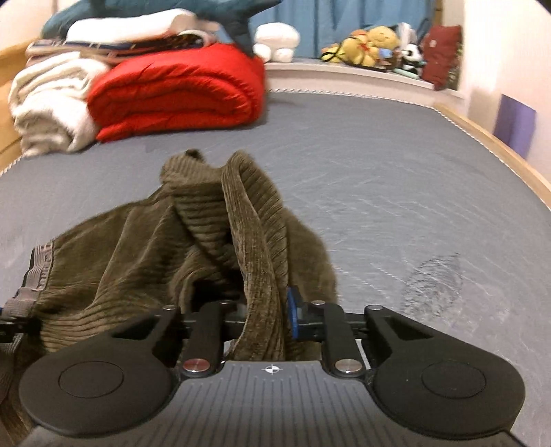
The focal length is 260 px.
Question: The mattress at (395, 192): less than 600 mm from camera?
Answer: yes

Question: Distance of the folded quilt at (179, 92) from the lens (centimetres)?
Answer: It's roughly 67.7 cm from the lens.

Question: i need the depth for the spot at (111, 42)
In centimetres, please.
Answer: Close to 63.9 cm.

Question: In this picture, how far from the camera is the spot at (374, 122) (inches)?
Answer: Estimated at 33.1 in.

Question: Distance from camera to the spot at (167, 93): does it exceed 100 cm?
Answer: no

